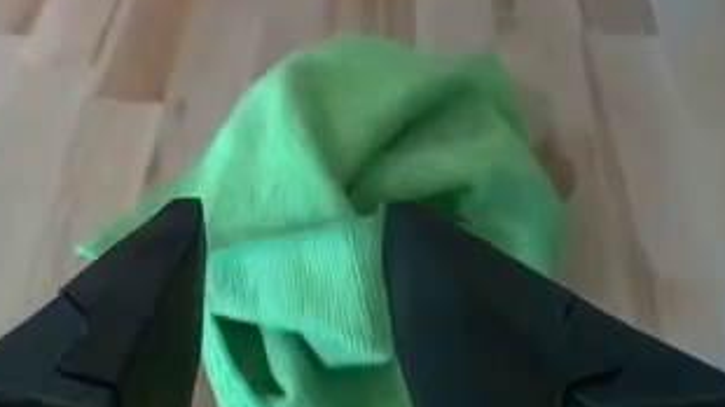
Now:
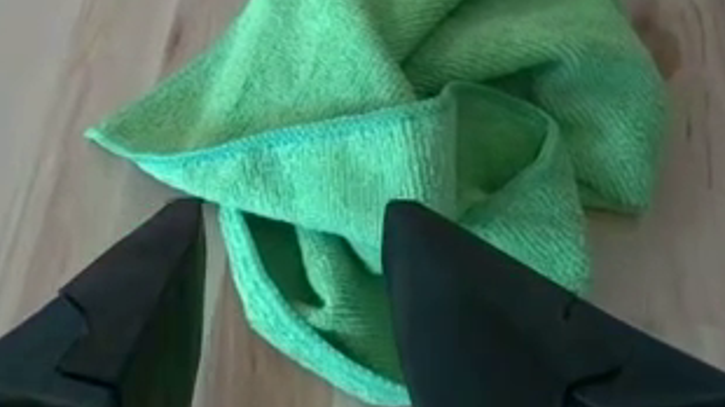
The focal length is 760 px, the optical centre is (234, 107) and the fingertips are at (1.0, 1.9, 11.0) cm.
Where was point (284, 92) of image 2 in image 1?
[247, 212]
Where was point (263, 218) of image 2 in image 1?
[232, 321]
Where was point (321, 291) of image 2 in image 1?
[283, 383]
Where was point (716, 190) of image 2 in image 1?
[610, 291]
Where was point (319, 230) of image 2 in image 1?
[280, 329]
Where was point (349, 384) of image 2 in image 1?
out of view
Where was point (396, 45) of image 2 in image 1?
[340, 172]
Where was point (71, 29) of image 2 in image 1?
[61, 157]
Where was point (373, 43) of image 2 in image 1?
[321, 170]
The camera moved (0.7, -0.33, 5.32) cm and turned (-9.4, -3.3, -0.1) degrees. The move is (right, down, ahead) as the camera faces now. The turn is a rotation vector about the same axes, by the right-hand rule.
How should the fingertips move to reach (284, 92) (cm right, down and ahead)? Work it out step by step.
In image 1: (247, 212)
Lens distortion: small
Without the rotation = (247, 212) rotated by (9.4, 3.3, 0.1) degrees = (291, 87)
Disparity in x = 291 − 284 = 7 px, too small to triangulate
Estimated depth ≈ 26.6 cm
Right of the camera = (x − centre x) × depth / focal length = (284 − 234) × 26.6 / 760 = 1.8 cm
Down from the camera = (y − centre y) × depth / focal length = (92 − 107) × 26.6 / 760 = -0.5 cm
Offset = (right, down, depth) − fingertips = (1.8, -0.5, 26.6) − (1.0, 1.9, 11.0) = (0.8, -2.4, 15.6) cm
Between the fingers? no
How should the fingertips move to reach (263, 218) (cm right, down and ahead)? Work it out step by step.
In image 1: (232, 321)
Lens distortion: small
Without the rotation = (232, 321) rotated by (9.4, 3.3, 0.1) degrees = (275, 191)
Disparity in y = 191 − 218 = -27 px
Pixels from centre = 191 − 107 = 84 px
Depth = (focal length × move down − pixels from centre × move ahead) / disparity = (760 × (-0.33) − 84 × 5.32) / (-27) = (-250.8 − 446.88) / (-27) = -697.68 / (-27) = 25.8 cm
Right of the camera = (x − centre x) × depth / focal length = (263 − 234) × 25.8 / 760 = 1.0 cm
Down from the camera = (y − centre y) × depth / focal length = (218 − 107) × 25.8 / 760 = 3.8 cm
Offset = (right, down, depth) − fingertips = (1.0, 3.8, 25.8) − (1.0, 1.9, 11.0) = (0.0, 1.9, 14.8) cm
Between the fingers? no
